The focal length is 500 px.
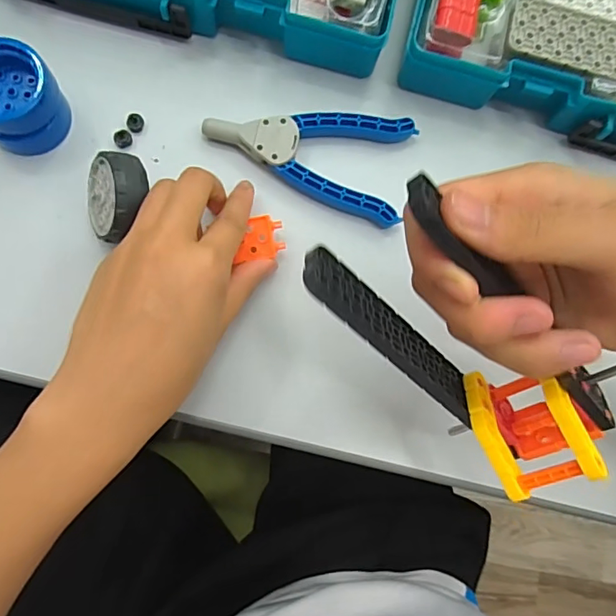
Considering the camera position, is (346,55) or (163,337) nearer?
(163,337)

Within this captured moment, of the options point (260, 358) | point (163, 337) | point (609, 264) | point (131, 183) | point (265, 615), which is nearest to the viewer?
point (609, 264)

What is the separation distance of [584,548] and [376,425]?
2.846ft

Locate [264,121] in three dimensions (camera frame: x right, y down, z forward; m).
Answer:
(-0.027, -0.115, 0.307)

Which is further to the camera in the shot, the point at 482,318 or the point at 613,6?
the point at 613,6

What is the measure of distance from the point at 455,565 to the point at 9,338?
0.424m

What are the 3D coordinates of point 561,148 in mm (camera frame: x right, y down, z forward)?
(171, -107, 335)

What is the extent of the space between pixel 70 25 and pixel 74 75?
0.035 metres

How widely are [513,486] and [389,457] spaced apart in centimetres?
10.1

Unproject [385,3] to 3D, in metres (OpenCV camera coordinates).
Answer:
(0.046, -0.181, 0.294)

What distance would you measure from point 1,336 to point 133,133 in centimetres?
15.0

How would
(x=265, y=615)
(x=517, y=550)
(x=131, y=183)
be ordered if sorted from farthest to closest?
(x=517, y=550)
(x=265, y=615)
(x=131, y=183)

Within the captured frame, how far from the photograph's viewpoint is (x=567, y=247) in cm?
16.0

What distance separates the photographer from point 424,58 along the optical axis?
306 millimetres

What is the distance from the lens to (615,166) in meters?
0.335

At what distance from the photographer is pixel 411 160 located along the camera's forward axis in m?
0.323

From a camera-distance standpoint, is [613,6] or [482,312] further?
[613,6]

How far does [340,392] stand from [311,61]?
0.216 m

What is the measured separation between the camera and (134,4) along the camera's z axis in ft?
1.003

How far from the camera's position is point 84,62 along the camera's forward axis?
31.5 centimetres

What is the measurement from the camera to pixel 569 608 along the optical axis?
2.985 feet

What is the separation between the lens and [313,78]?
33.0cm

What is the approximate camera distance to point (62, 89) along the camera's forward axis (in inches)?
12.22
